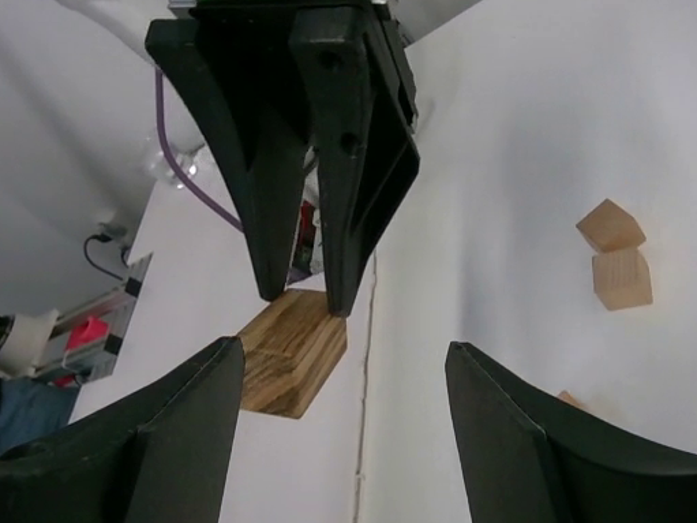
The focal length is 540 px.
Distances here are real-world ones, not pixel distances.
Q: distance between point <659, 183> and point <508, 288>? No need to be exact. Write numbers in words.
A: Fourteen centimetres.
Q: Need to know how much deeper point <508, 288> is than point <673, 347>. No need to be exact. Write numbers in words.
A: Ten centimetres.
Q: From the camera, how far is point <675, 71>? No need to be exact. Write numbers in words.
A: Forty-four centimetres.
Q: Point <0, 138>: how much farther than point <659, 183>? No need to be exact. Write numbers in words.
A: Seventy-five centimetres.
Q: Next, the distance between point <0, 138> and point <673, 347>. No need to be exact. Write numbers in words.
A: One hundred twenty-nine centimetres.
